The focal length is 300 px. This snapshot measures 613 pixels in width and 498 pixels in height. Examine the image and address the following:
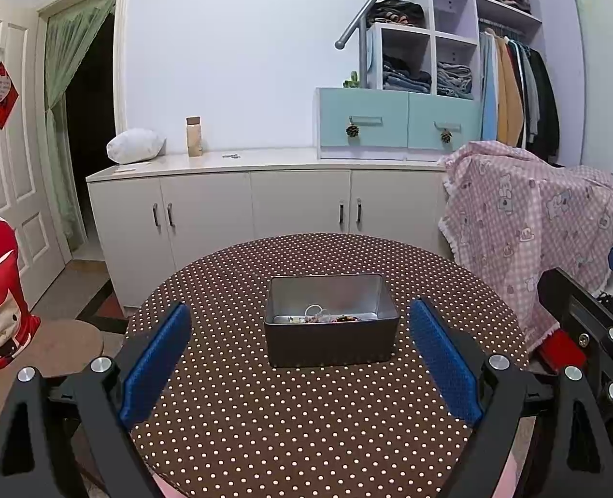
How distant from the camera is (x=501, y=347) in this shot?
31.5 centimetres

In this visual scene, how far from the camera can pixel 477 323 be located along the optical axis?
36.2 centimetres

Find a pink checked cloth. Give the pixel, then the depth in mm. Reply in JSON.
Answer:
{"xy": [534, 222], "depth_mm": 680}

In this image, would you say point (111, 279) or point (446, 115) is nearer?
point (446, 115)

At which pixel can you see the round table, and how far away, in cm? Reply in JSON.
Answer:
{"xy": [298, 444], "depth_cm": 23.1}

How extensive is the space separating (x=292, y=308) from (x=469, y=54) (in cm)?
137.9

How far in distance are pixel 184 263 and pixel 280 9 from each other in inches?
51.87

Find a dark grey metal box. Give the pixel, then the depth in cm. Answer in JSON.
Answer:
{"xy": [330, 341], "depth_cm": 30.2}

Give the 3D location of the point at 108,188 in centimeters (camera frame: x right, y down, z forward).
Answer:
(-84.0, -24.1, 105.1)

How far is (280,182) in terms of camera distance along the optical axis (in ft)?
3.56

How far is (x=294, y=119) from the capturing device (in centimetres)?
140.3

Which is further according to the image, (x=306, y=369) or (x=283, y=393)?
(x=306, y=369)

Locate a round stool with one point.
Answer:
[51,352]

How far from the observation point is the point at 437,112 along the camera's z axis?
1065 millimetres

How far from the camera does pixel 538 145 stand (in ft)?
3.39

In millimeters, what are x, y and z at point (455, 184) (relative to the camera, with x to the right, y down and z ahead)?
(598, -246, 1073)

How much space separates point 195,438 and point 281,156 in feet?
3.81

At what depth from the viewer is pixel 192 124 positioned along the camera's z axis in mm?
1270

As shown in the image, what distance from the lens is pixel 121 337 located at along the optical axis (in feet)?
4.04

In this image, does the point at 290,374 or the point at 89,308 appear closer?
the point at 290,374

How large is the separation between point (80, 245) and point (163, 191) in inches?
64.97
